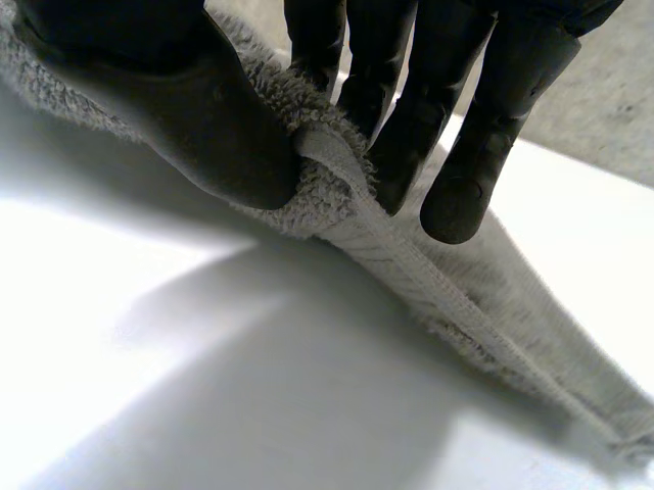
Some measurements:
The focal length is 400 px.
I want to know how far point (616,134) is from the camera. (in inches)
About 20.0 in from the camera.
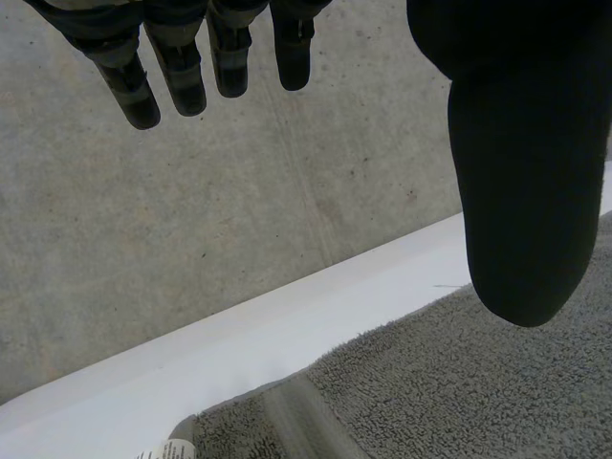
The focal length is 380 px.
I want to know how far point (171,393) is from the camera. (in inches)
About 15.8 in from the camera.
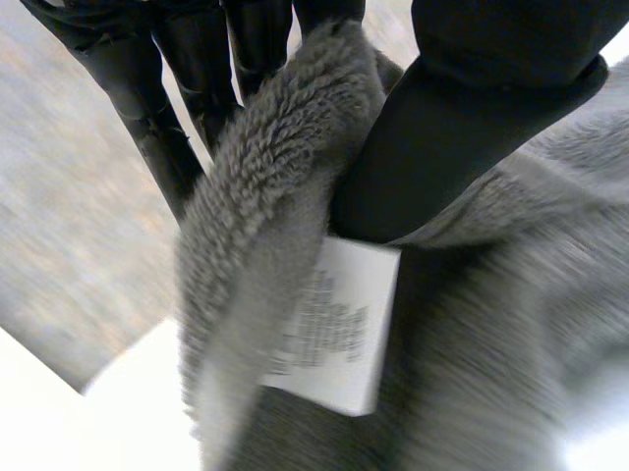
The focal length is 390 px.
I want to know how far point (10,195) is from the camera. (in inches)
About 21.6 in from the camera.
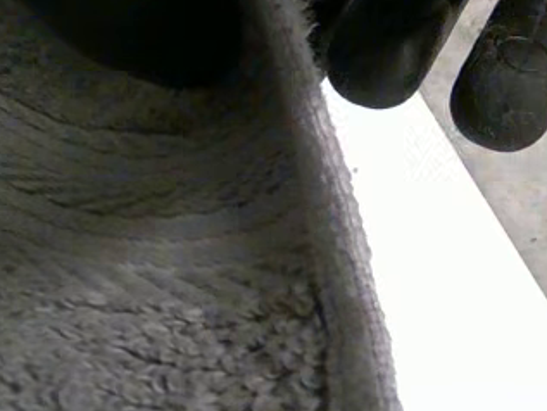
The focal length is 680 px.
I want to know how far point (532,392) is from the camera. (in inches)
About 19.1 in from the camera.
